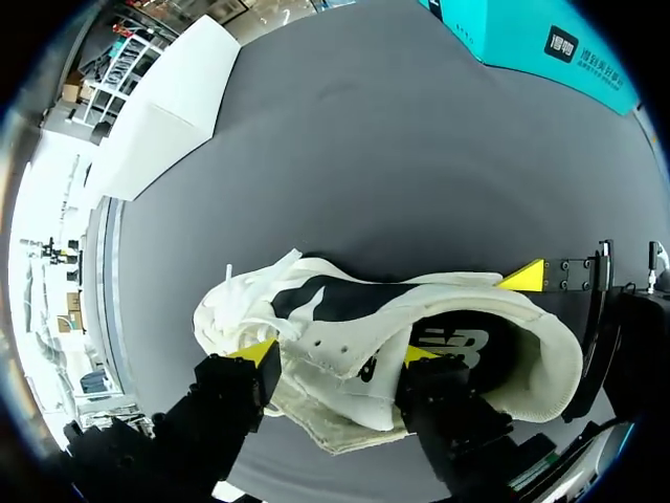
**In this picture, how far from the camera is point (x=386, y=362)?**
8.0 centimeters

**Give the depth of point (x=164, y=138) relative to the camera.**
23.1 centimeters

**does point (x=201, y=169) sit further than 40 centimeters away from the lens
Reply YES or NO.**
NO

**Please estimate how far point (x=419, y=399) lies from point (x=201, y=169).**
36.0 centimeters

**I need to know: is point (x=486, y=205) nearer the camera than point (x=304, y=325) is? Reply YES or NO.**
NO

